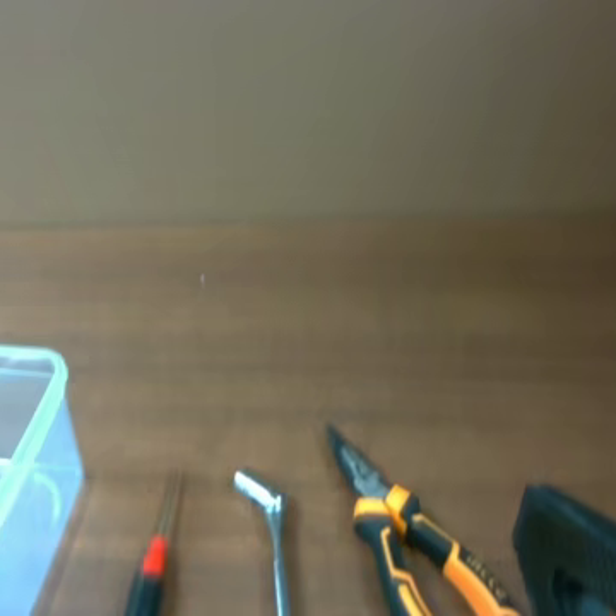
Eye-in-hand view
Query: In the gripper's frame of reference, is the black-and-red screwdriver @ (154, 551) up or down from the jaws' axis, and how much, in centimetres?
Result: Down: 18.2 cm
Query: Give me the side offset to the black-and-red screwdriver @ (154, 551), measured from the fingertips. (Unit: centimetres)
Result: Left: 5.3 cm
Query: The bent metal wrench @ (279, 553): nearer than 30 cm to the end effector's fingertips? Yes or no?
Result: Yes
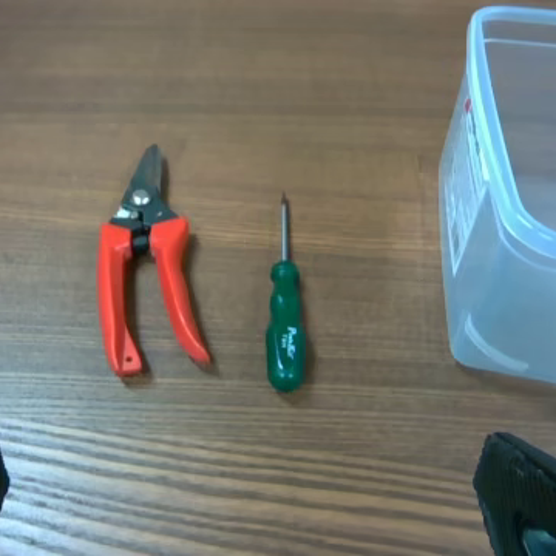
Query: Give me the side offset to the green screwdriver, measured from the fingertips. (Unit: centimetres)
Result: Right: 2.0 cm
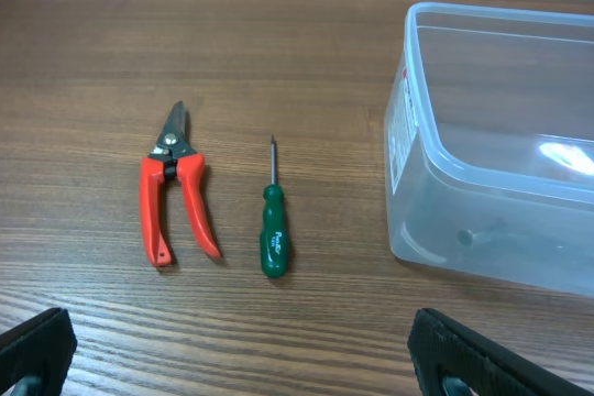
Query: Give me the side offset to the green screwdriver, measured from the fingertips. (Unit: centimetres)
Result: Right: 2.1 cm
